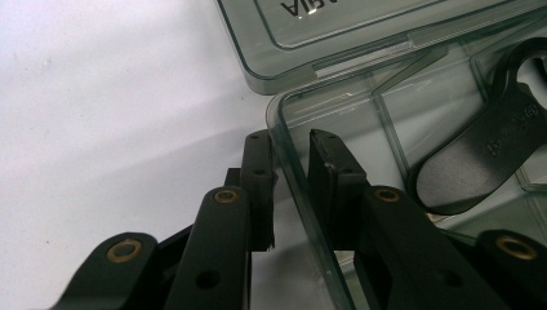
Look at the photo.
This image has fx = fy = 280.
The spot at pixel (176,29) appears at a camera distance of four inches.
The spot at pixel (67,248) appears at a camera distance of four inches.
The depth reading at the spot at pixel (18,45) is four inches.
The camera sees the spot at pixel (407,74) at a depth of five inches.
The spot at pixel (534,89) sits five inches from the camera.
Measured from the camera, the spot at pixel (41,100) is four inches away.
